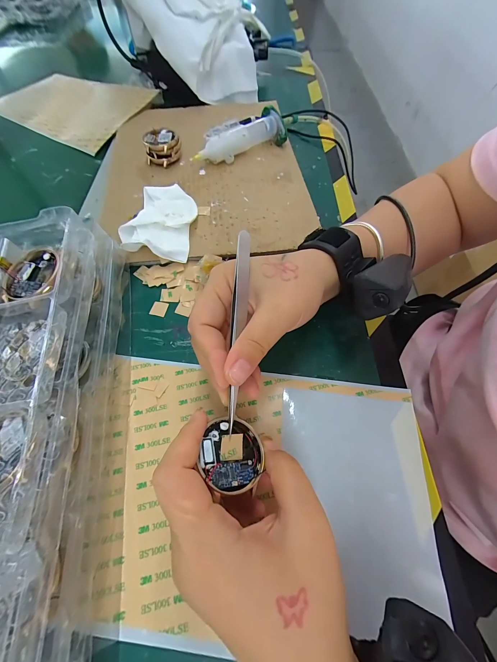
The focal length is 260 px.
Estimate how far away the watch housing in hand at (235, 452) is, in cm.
16.5
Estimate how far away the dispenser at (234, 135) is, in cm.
35.8
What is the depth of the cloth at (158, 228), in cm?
29.5
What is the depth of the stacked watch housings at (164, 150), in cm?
35.1
